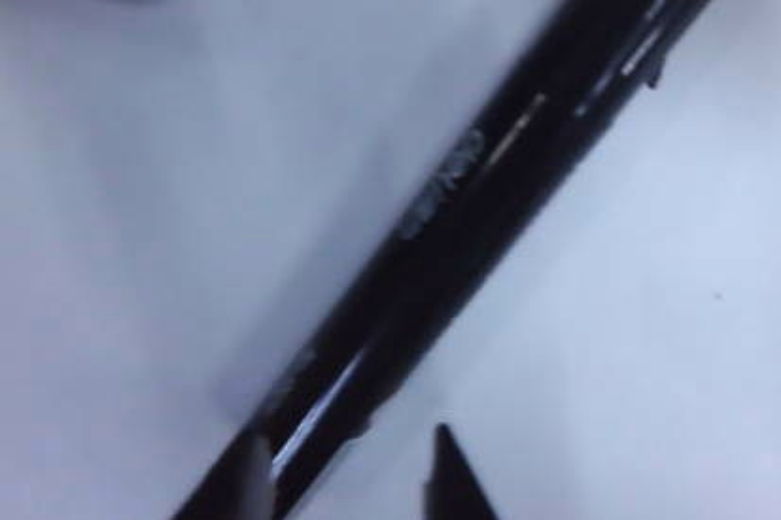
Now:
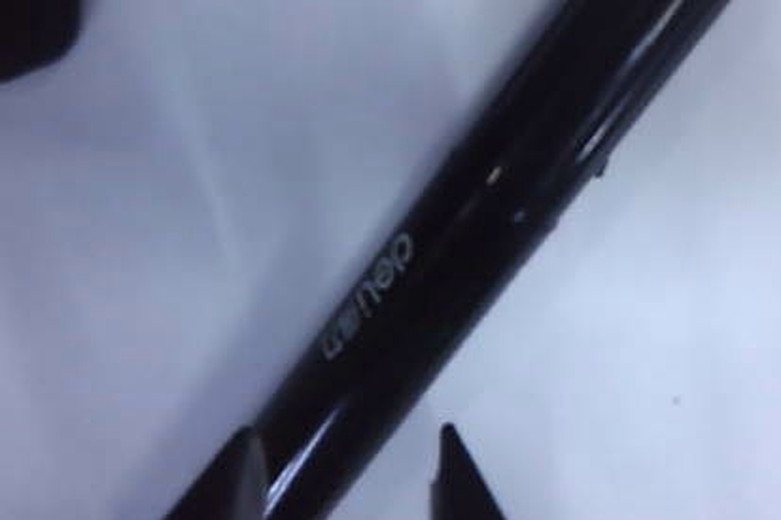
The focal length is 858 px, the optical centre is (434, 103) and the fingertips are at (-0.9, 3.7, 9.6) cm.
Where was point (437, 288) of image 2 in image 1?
[503, 180]
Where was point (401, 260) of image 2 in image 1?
[473, 152]
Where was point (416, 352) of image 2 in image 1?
[484, 236]
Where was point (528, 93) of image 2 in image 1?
[590, 3]
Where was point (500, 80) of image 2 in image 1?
out of view
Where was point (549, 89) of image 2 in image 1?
out of view
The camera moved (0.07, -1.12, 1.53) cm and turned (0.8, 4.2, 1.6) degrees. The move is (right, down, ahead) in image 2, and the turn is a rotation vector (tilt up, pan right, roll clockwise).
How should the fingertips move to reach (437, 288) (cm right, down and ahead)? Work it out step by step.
Match in image 1: (503, 180)
Lens distortion: small
With the camera's turn undone = (503, 180) rotated by (-0.8, -4.2, -1.6) degrees = (442, 191)
Shift in y = 191 - 288 = -97 px
Pixels from centre = 191 - 103 = 88 px
Depth = (focal length * move down - pixels from centre * move ahead) / shift = (858 * (-1.12) - 88 * 1.53) / (-97) = (-960.96 - 134.64) / (-97) = -1095.6 / (-97) = 11.3 cm
Right of the camera = (x - centre x) * depth / focal length = (437 - 434) * 11.3 / 858 = 0.0 cm
Down from the camera = (y - centre y) * depth / focal length = (288 - 103) * 11.3 / 858 = 2.4 cm
Offset = (right, down, depth) - fingertips = (0.0, 2.4, 11.3) - (-0.9, 3.7, 9.6) = (0.9, -1.3, 1.7) cm
If I closed now, would that point be between the fingertips? no
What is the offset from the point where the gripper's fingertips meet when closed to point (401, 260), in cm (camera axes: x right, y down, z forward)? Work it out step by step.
Match in image 1: (473, 152)
Lens distortion: small
With the camera's turn undone = (473, 152) rotated by (-0.8, -4.2, -1.6) degrees = (412, 164)
Shift in y = 164 - 260 = -96 px
Pixels from centre = 164 - 103 = 61 px
Depth = (focal length * move down - pixels from centre * move ahead) / shift = (858 * (-1.12) - 61 * 1.53) / (-96) = (-960.96 - 93.33) / (-96) = -1054.29 / (-96) = 11.0 cm
Right of the camera = (x - centre x) * depth / focal length = (401 - 434) * 11.0 / 858 = -0.4 cm
Down from the camera = (y - centre y) * depth / focal length = (260 - 103) * 11.0 / 858 = 2.0 cm
Offset = (right, down, depth) - fingertips = (-0.4, 2.0, 11.0) - (-0.9, 3.7, 9.6) = (0.5, -1.7, 1.4) cm
If I closed now, would that point be between the fingertips? no
